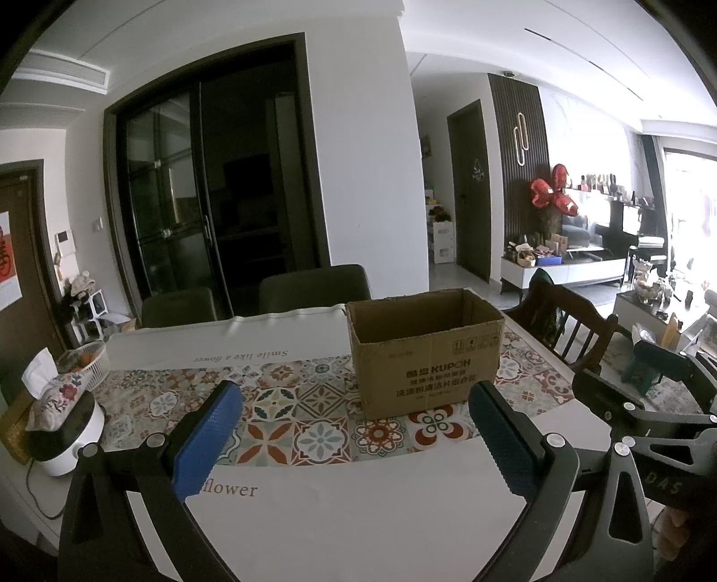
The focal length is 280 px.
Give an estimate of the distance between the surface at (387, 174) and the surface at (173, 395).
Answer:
Estimated: 1.467 meters.
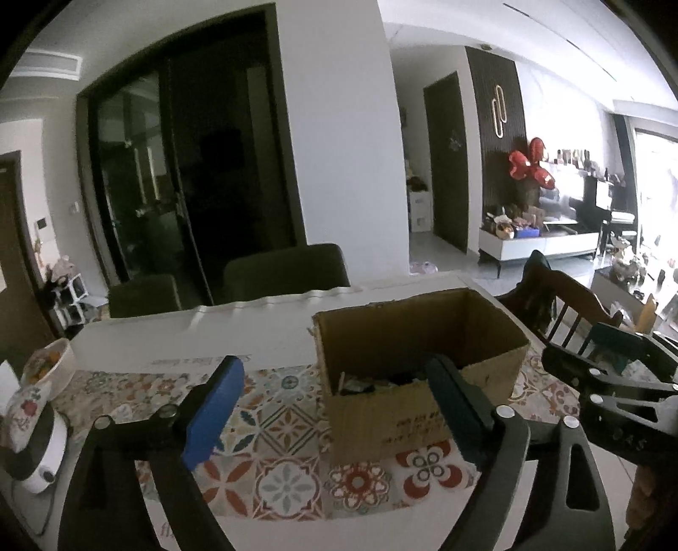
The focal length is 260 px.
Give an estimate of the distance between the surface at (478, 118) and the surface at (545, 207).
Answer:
Estimated: 1.255 meters.
